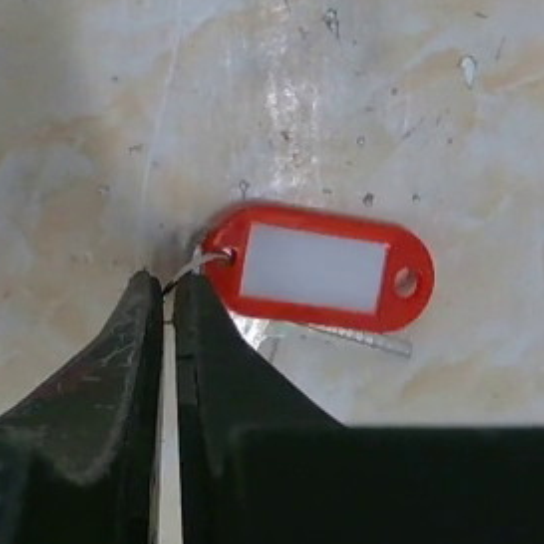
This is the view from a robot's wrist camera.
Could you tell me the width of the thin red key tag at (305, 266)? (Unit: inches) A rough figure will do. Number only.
1
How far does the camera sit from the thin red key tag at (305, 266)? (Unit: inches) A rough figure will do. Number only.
6
